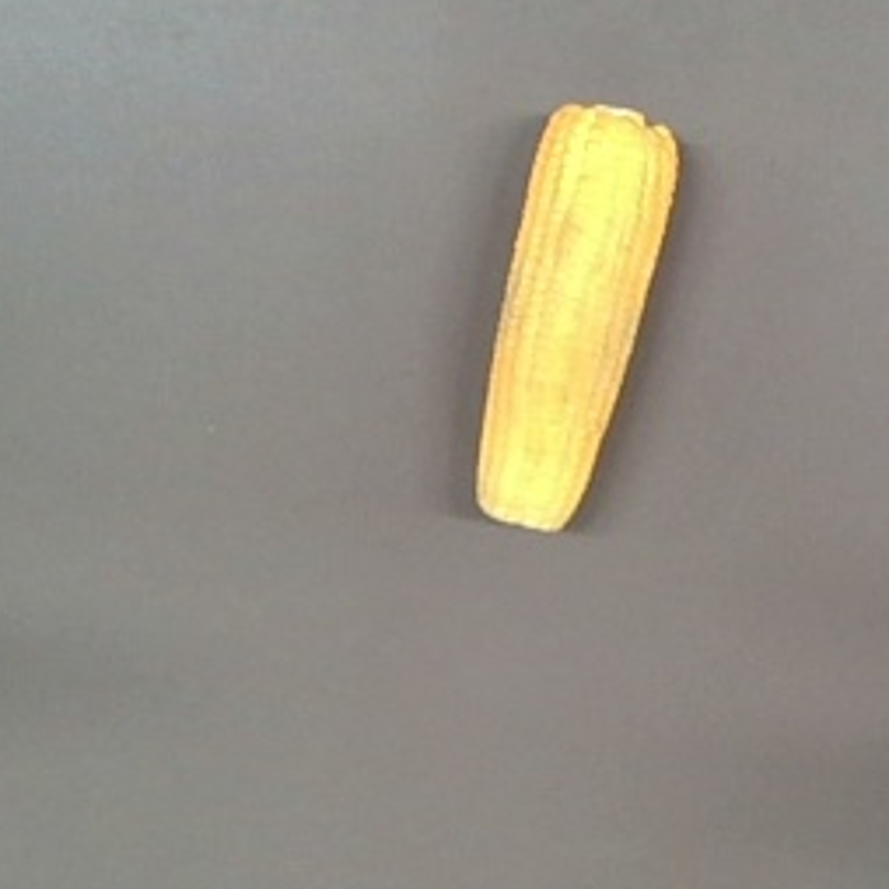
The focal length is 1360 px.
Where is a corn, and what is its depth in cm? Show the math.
Location: (600, 194)
Endpoints: (518, 521), (621, 111)
Apparent span = √((621 - 518)² + (521 - 111)²) = 423 px
Physical span ≈ 15.2 cm
Depth = focal length × physical span / apparent span = 1360 × 15.2 / 423 = 48.9 cm
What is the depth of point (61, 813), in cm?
56.3
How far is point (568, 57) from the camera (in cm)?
50.1
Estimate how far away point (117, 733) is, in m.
0.556
